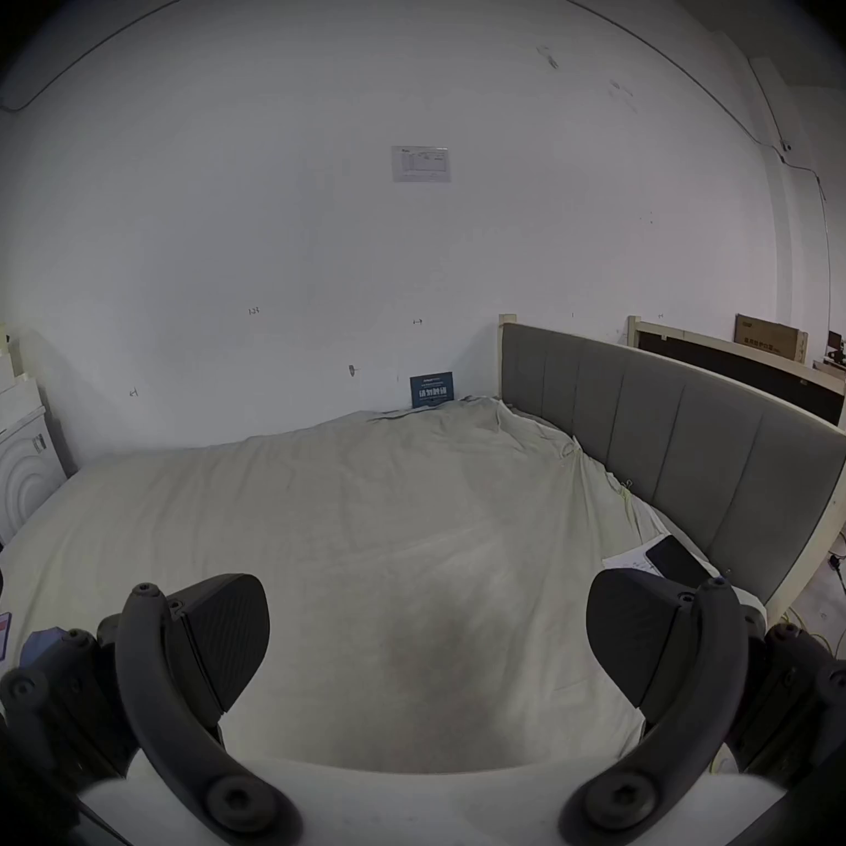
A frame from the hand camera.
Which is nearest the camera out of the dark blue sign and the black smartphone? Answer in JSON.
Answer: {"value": "black smartphone"}
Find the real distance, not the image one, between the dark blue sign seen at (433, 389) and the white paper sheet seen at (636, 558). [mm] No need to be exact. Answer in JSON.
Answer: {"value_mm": 990}
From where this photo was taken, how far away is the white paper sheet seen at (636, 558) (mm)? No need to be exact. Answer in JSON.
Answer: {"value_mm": 447}
